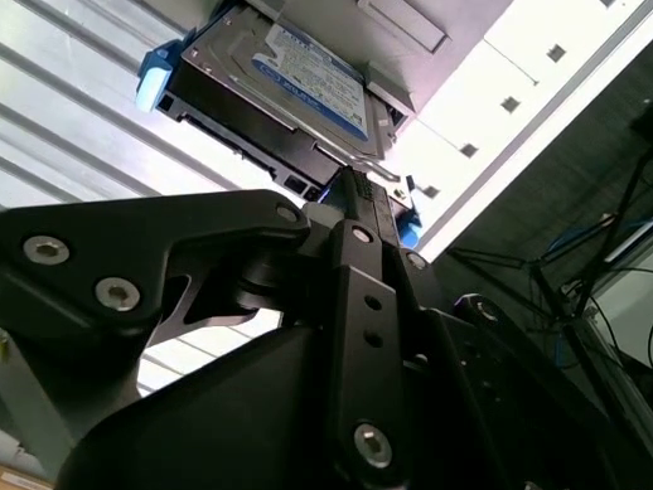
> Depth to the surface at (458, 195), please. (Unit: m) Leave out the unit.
0.364
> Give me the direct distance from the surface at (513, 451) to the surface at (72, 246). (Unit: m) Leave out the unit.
0.073
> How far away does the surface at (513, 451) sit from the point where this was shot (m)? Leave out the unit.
0.072
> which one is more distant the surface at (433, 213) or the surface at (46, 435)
surface at (433, 213)
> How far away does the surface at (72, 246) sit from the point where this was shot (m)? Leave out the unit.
0.077
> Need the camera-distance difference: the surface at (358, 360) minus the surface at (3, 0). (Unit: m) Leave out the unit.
-0.216
